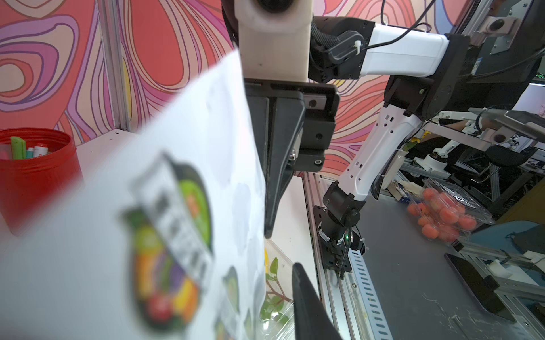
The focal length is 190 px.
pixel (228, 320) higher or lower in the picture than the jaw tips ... lower
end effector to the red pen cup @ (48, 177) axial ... 207 mm
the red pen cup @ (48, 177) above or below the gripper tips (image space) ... above
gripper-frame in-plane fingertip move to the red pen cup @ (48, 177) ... left 366 mm, then down 67 mm
